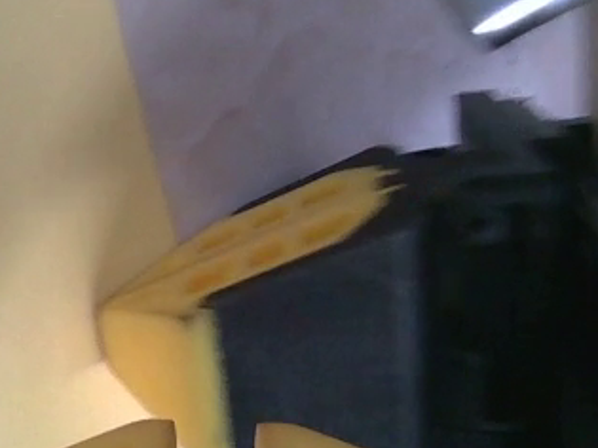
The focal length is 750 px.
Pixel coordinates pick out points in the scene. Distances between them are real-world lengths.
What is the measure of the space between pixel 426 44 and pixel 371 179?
0.283 ft

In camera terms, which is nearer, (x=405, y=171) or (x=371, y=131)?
(x=405, y=171)

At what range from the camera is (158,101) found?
0.155m

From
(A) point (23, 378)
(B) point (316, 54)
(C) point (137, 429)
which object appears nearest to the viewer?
(C) point (137, 429)

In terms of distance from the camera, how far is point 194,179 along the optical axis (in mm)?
164

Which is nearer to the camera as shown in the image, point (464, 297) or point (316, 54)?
point (464, 297)

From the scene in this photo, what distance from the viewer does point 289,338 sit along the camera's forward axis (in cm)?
12.1

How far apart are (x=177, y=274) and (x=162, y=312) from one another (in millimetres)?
17

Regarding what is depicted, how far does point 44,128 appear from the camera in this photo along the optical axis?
13.8 cm

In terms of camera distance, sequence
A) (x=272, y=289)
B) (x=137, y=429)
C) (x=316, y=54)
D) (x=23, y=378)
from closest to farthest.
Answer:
(x=137, y=429)
(x=272, y=289)
(x=23, y=378)
(x=316, y=54)

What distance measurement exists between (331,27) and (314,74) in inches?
0.52

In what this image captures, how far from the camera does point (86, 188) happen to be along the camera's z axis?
146mm

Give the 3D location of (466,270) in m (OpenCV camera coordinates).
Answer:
(0.026, 0.007, 0.123)

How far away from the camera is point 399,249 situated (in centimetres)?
11.5

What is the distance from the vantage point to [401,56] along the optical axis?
0.207 meters

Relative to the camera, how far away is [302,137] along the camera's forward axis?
185 millimetres

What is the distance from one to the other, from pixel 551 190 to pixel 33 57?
0.093 metres

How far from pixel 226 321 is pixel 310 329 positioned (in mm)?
13

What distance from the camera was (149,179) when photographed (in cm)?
15.6

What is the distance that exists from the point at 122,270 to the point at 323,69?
73 millimetres

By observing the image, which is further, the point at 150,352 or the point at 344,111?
the point at 344,111

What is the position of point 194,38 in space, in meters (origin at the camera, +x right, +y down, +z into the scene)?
(-0.023, -0.040, 0.159)

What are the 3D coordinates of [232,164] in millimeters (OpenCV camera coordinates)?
(-16, -14, 171)
